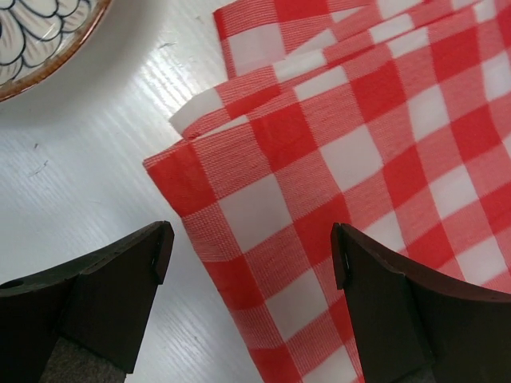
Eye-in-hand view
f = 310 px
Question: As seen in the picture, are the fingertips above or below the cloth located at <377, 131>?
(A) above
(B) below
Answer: (B)

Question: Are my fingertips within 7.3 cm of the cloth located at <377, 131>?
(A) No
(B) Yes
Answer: (A)

